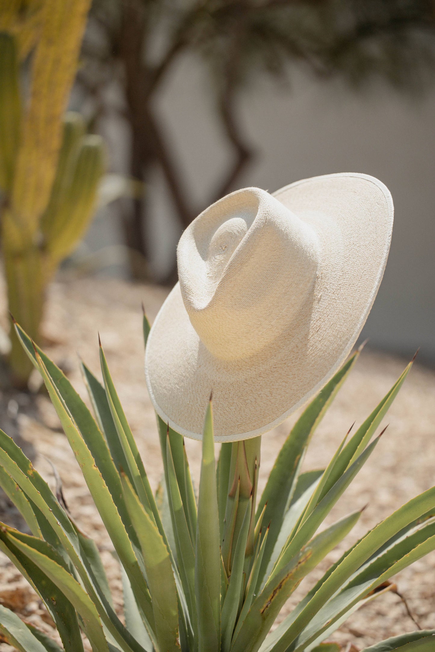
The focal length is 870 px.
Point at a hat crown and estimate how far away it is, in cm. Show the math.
Location: (245, 271)
Edge pixels: (223, 358), (266, 193)
Size in pixels = sqrt((266 - 223)^2 + (358 - 193)^2) = 171 px
Real size: about 18.1 cm
Depth = focal length * real size / size in pixels = 870 * 18.1 / 171 = 92.1 cm
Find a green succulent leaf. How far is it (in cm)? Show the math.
Location: (294, 459)
Edge pixels: (261, 578), (357, 351)
Size in pixels = sqrt((357 - 261)^2 + (578 - 351)^2) = 246 px
Real size: about 32.2 cm
Depth = focal length * real size / size in pixels = 870 * 32.2 / 246 = 113.9 cm
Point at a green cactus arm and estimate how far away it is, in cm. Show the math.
Location: (74, 202)
Edge pixels: (51, 265), (99, 137)
Size in pixels = sqrt((99 - 51)^2 + (265 - 137)^2) = 137 px
Real size: about 32.7 cm
Depth = focal length * real size / size in pixels = 870 * 32.7 / 137 = 207.7 cm
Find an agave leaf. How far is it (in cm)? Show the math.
Location: (98, 492)
Edge pixels: (38, 353), (151, 627)
Size in pixels = sqrt((151 - 38)^2 + (627 - 353)^2) = 296 px
Real size: about 32.3 cm
Depth = focal length * real size / size in pixels = 870 * 32.3 / 296 = 94.9 cm
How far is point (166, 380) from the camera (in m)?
1.006
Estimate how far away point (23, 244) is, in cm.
189.4
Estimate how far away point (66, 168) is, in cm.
210.1
